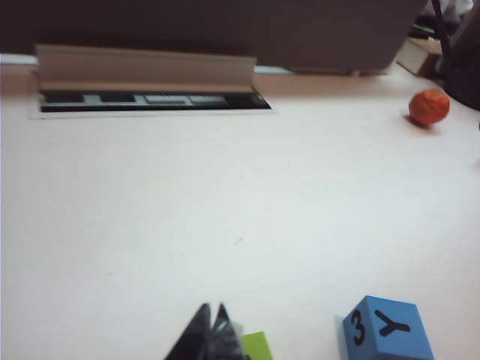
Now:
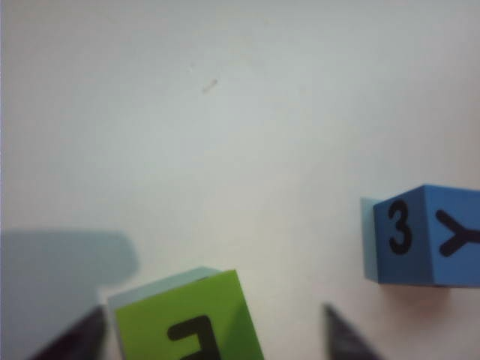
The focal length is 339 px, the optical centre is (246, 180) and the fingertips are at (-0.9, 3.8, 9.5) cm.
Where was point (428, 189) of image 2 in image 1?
[368, 297]
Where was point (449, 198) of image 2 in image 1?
[381, 304]
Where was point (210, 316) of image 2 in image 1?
[249, 355]
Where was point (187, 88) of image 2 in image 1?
[225, 242]
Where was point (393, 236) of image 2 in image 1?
[355, 335]
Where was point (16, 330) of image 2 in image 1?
out of view
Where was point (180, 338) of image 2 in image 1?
out of view
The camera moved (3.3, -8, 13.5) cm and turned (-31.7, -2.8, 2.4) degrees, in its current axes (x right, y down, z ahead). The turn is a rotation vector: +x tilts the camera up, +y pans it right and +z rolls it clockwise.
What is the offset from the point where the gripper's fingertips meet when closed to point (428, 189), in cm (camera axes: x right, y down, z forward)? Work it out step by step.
Same point in image 1: (368, 297)
Lens distortion: small
With the camera's turn undone = (368, 297) rotated by (31.7, 2.8, -2.4) degrees = (384, 99)
Parallax in y = 99 − 189 = -90 px
Pixels from centre = 99 − 180 = -81 px
Depth = (focal length × move down − pixels from centre × move ahead) ÷ parallax = (339 × (-8) − (-81) × 13.5) ÷ (-90) = (-2712 − (-1093.5)) ÷ (-90) = -1618.5 ÷ (-90) = 18.0 cm
Right of the camera = (x − centre x) × depth ÷ focal length = (428 − 246) × 18.0 ÷ 339 = 9.7 cm
Down from the camera = (y − centre y) × depth ÷ focal length = (189 − 180) × 18.0 ÷ 339 = 0.5 cm
From the fingertips = (right, down, depth) − fingertips = (9.7, 0.5, 18.0) − (-0.9, 3.8, 9.5) = (10.6, -3.3, 8.5) cm
If I closed now, would that point be between the fingertips? no
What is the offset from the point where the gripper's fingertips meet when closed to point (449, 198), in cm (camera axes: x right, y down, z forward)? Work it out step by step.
Same point in image 1: (381, 304)
Lens distortion: small
With the camera's turn undone = (381, 304) rotated by (31.7, 2.8, -2.4) degrees = (396, 105)
Parallax in y = 105 − 198 = -93 px
Pixels from centre = 105 − 180 = -75 px
Depth = (focal length × move down − pixels from centre × move ahead) ÷ parallax = (339 × (-8) − (-75) × 13.5) ÷ (-93) = (-2712 − (-1012.5)) ÷ (-93) = -1699.5 ÷ (-93) = 18.3 cm
Right of the camera = (x − centre x) × depth ÷ focal length = (449 − 246) × 18.3 ÷ 339 = 11.0 cm
Down from the camera = (y − centre y) × depth ÷ focal length = (198 − 180) × 18.3 ÷ 339 = 1.0 cm
From the fingertips = (right, down, depth) − fingertips = (11.0, 1.0, 18.3) − (-0.9, 3.8, 9.5) = (11.9, -2.8, 8.8) cm
If I closed now, would that point be between the fingertips? no
